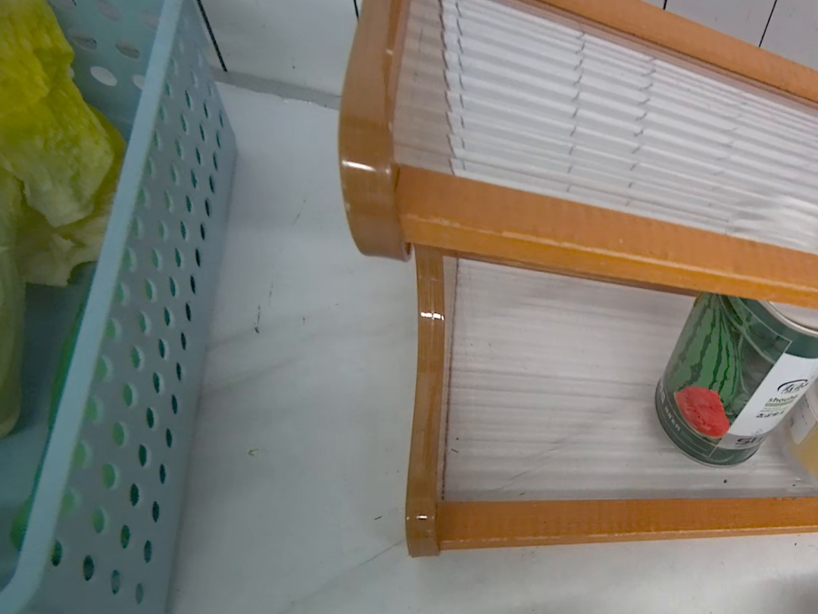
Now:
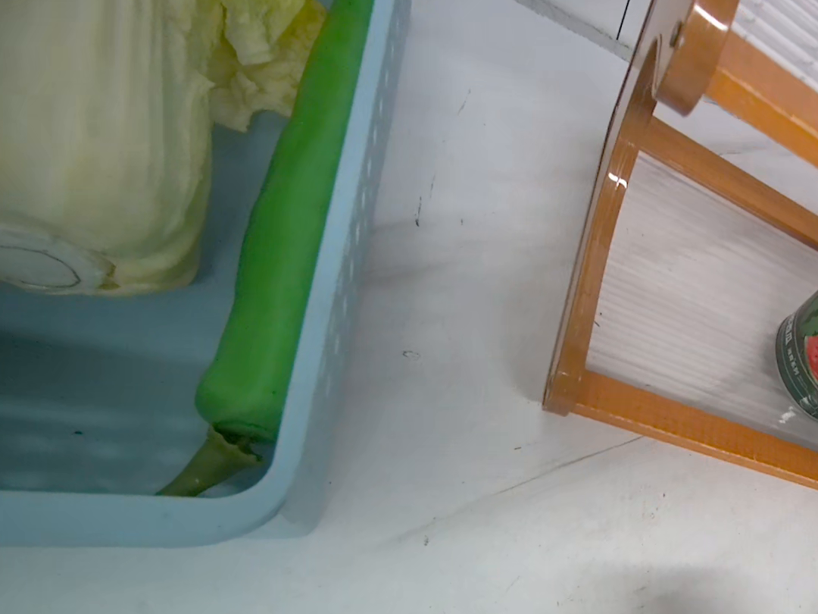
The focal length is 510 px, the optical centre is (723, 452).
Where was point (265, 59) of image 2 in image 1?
[78, 217]
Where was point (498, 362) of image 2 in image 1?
[352, 440]
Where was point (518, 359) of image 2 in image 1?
[373, 433]
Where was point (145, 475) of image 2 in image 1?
out of view
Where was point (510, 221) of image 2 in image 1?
[356, 308]
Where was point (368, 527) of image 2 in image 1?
out of view
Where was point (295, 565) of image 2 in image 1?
out of view
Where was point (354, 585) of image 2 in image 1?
out of view
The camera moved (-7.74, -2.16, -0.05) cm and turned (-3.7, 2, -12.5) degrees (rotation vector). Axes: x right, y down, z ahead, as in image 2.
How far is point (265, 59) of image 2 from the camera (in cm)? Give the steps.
Same point in image 1: (78, 217)
Lens distortion: small, but non-square pixels can throw off triangulation
Depth by eye ≈ 20.8 cm
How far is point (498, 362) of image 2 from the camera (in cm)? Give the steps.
Same point in image 1: (352, 440)
Lens distortion: small
With the camera's turn undone = (352, 440) rotated by (3.7, -2, 12.5) degrees = (336, 321)
Disparity in x = 336 - 498 = -162 px
Pixels from centre = 336 - 723 = -387 px
Depth = (focal length * move right - pixels from centre * move ahead) / disparity = (510 * (-7.74) - (-387) * (-0.05)) / (-162) = (-3947.4 - 19.35) / (-162) = -3966.75 / (-162) = 24.5 cm
